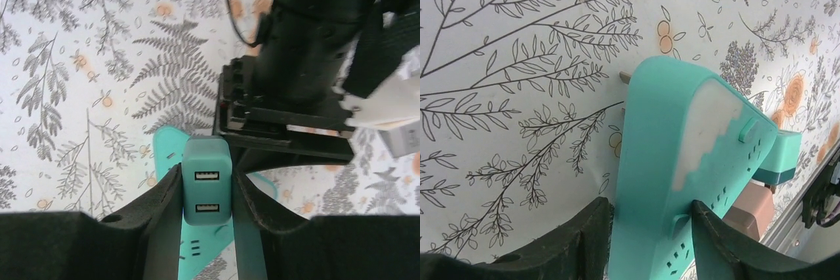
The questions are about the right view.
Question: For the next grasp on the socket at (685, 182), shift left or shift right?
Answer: Right, that's it.

